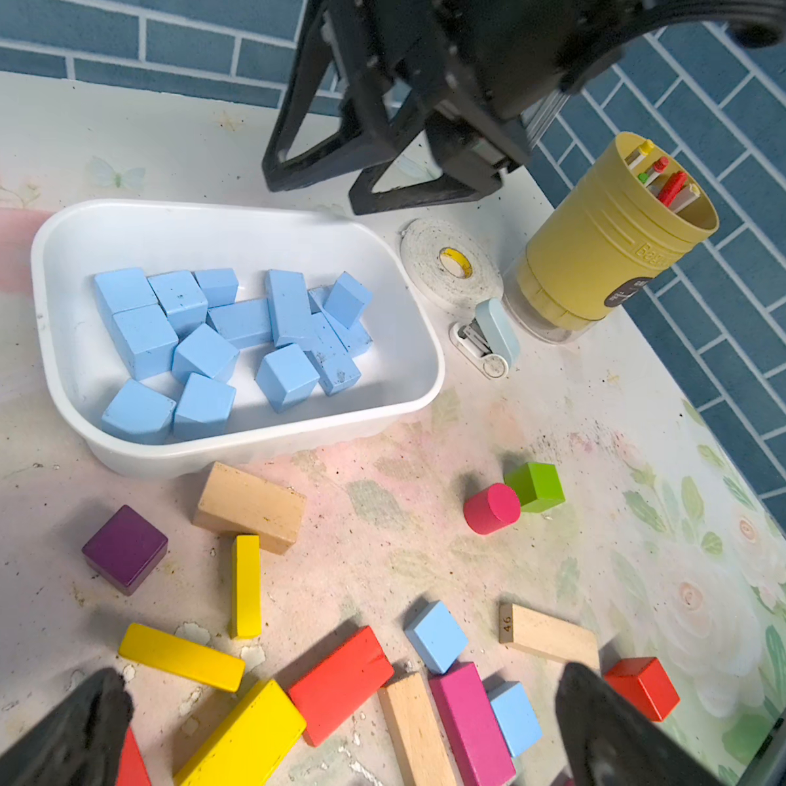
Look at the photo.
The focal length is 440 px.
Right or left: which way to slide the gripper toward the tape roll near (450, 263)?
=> Right
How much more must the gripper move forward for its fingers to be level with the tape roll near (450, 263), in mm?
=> 431 millimeters
